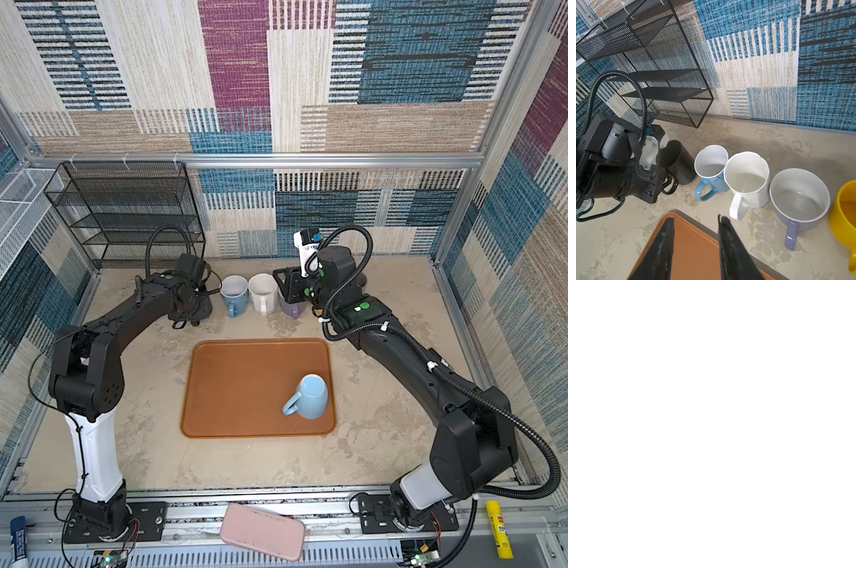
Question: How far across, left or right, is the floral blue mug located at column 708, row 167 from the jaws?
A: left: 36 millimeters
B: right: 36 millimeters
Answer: B

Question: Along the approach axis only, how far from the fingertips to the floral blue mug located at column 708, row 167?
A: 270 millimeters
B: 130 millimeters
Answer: A

